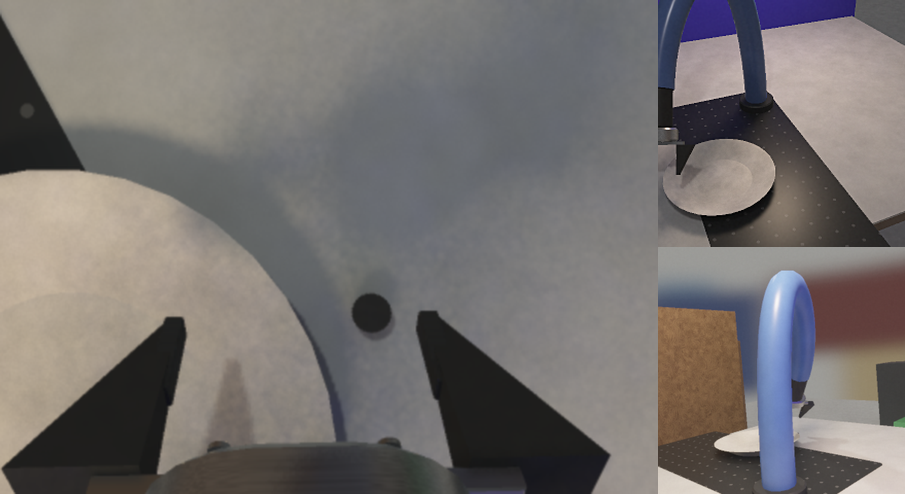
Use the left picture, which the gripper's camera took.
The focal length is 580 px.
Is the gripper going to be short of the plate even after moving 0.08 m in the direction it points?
no
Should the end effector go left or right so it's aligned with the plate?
For the plate, it's left.
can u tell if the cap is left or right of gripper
Right, judging by the image.
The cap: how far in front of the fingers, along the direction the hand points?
0.036 m along the approach axis.
